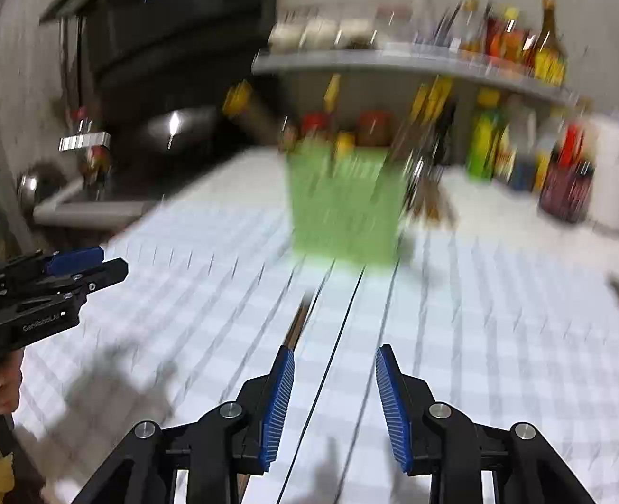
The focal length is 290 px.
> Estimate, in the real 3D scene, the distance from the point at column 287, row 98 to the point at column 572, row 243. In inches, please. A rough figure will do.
33 in
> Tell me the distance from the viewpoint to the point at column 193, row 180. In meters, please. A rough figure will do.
0.71 m
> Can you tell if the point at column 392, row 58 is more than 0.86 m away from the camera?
no
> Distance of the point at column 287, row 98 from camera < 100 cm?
yes
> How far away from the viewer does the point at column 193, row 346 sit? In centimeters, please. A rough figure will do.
28 cm
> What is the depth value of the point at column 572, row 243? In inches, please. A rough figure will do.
16 in
